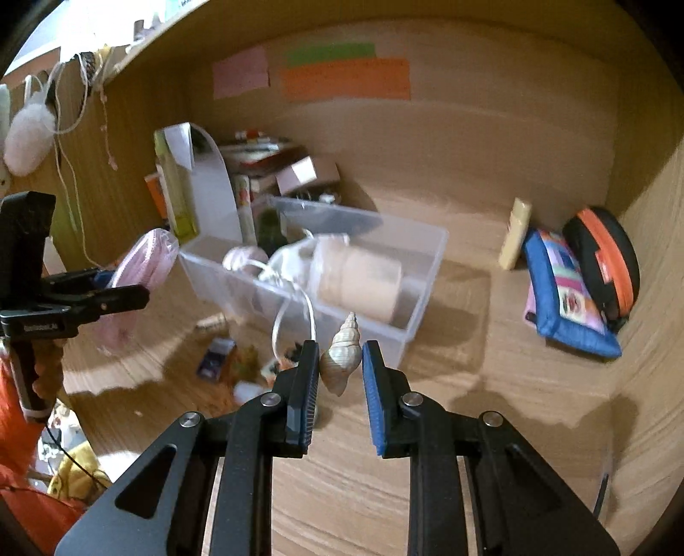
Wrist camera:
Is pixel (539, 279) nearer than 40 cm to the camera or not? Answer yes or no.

yes

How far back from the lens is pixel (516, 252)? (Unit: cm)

29.7

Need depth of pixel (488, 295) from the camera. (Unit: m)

0.288

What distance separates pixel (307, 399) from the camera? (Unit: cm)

7.9

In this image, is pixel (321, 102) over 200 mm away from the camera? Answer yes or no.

yes

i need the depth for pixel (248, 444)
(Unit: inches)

2.2

